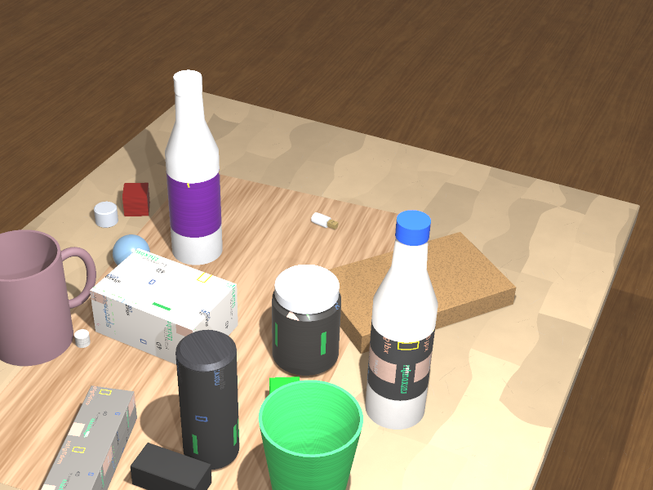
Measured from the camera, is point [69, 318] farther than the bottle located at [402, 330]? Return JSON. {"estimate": true}
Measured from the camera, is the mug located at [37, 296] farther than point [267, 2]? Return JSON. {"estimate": false}
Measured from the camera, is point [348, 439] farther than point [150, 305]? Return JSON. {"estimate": false}
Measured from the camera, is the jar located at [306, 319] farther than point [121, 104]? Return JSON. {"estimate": false}
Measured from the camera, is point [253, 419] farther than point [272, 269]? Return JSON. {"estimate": false}
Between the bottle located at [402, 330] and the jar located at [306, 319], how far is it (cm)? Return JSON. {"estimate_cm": 12}
